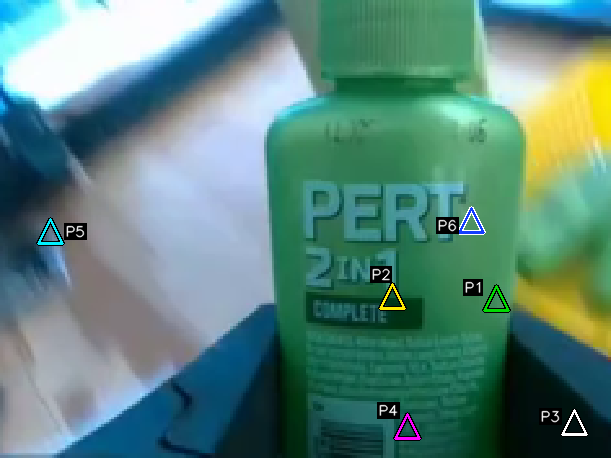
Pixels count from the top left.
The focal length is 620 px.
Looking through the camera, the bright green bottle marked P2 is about 0.078 m away.
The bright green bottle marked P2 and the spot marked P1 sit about 0.016 m from each other.
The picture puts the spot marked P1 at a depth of 0.082 m.
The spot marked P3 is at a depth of 0.071 m.
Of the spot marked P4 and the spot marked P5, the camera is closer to the spot marked P4.
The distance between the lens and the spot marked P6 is 0.078 m.
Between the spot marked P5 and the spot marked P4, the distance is 0.465 m.
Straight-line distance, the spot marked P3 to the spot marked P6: 0.027 m.
